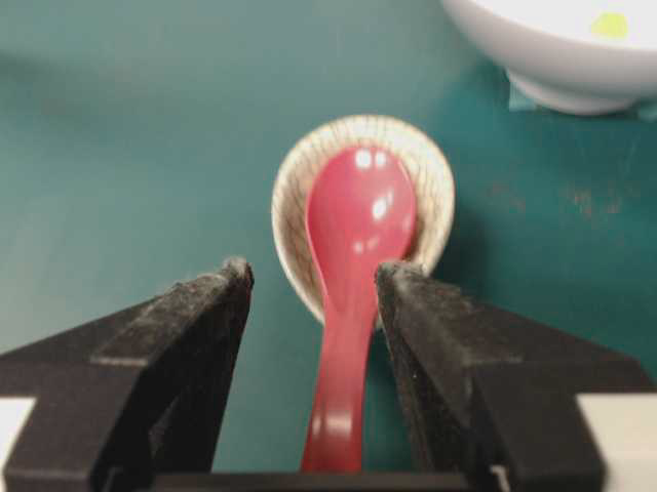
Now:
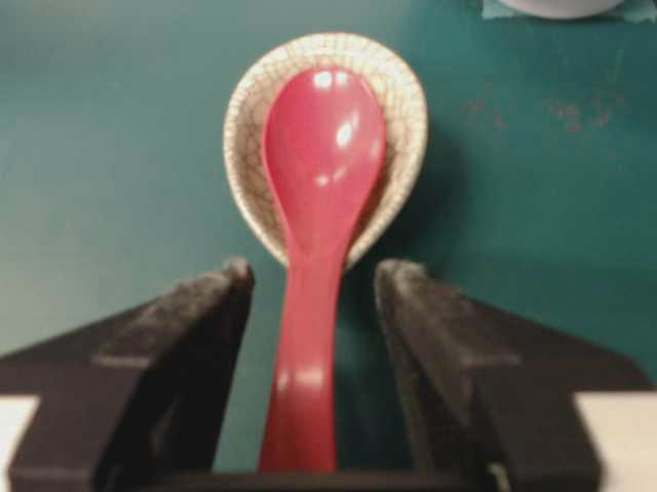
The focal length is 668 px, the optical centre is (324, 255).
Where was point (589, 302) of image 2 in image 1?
hidden
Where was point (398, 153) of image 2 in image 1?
[427, 227]
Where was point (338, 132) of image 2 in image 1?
[374, 206]
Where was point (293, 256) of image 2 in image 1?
[328, 314]
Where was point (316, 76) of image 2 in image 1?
[358, 156]
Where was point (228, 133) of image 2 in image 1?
[276, 198]
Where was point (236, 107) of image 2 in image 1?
[284, 175]
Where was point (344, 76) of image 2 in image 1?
[383, 157]
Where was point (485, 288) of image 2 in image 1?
hidden
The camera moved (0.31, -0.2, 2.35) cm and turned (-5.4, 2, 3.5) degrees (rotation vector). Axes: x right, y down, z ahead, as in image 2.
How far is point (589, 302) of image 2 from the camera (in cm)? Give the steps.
Same point in image 1: hidden, so can't triangulate
Depth ~ 19.5 cm
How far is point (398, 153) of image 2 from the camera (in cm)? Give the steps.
Same point in image 1: (427, 227)
Lens distortion: small
Corrected for the turn = (427, 227) rotated by (5.4, -2, -3.5) degrees = (400, 158)
Parallax in y = 158 - 153 = 5 px, too small to triangulate
Depth ~ 20.0 cm
